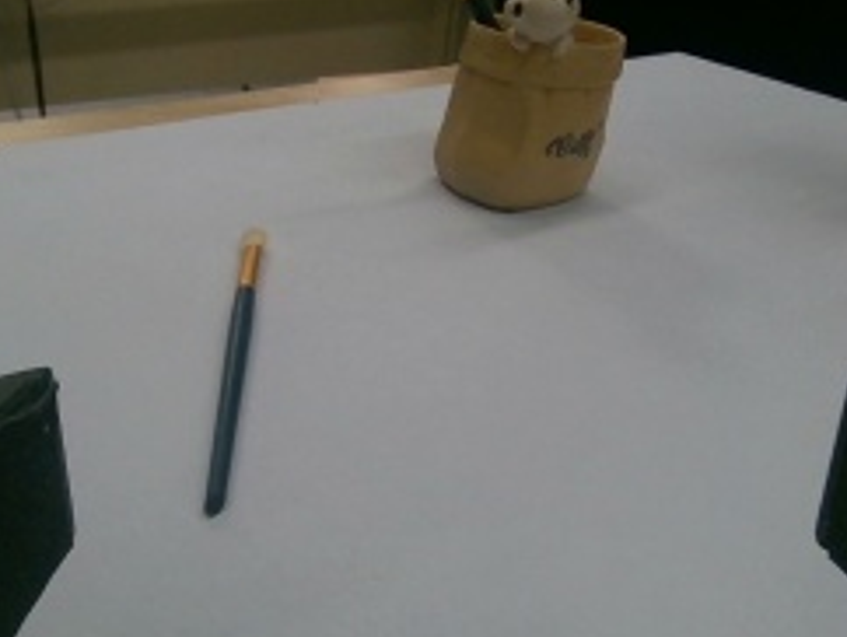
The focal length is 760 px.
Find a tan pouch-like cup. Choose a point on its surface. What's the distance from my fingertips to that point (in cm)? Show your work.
Where the fingertips would meet: at (431, 399), depth ≈ 11.2 cm
Tan pouch-like cup: at (519, 138), depth ≈ 34.8 cm
Forward = object depth - fingertip depth = 34.8 - 11.2 = 23.6 cm
Right of the fingertips ≈ 6.1 cm
Down from the fingertips ≈ -11.5 cm
Straight-line distance = √(forward² + right² + down²) = √(23.6² + 6.1² + (-11.5)²) = 27.0 cm
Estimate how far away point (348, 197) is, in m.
0.371
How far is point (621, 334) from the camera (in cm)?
29.0
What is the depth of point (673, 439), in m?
0.241
